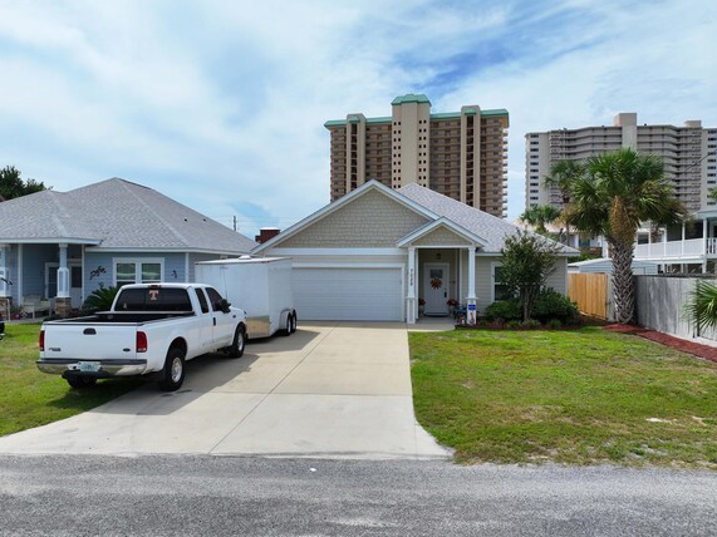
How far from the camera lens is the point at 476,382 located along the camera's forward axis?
31.0 ft

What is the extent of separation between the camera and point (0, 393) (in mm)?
8643

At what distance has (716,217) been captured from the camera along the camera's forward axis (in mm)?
30649

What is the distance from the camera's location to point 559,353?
42.0 ft

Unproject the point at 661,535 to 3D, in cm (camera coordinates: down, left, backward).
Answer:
(211, -239, -395)

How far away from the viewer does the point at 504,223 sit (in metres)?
24.0

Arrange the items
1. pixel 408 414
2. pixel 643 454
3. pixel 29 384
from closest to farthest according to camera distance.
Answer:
1. pixel 643 454
2. pixel 408 414
3. pixel 29 384

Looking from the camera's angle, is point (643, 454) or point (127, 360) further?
point (127, 360)

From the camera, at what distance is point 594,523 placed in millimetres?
4158

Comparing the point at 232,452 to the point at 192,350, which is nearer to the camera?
the point at 232,452

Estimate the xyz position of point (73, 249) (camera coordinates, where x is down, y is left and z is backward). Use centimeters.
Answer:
(-82, 1212, -2153)

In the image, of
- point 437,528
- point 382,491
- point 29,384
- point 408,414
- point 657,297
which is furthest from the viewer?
point 657,297

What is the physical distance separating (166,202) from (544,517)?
2728 cm

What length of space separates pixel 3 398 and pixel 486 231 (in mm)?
18620

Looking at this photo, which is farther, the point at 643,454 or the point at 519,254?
the point at 519,254

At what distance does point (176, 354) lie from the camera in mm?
9039

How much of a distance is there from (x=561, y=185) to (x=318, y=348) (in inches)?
520

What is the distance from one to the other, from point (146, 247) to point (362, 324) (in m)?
9.41

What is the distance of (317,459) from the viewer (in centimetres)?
577

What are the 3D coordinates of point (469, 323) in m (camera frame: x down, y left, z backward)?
(2.05, -4.14, -18.83)

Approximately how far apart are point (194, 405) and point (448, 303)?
49.3 feet

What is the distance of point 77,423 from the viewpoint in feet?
23.7

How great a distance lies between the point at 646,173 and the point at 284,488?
17095 mm
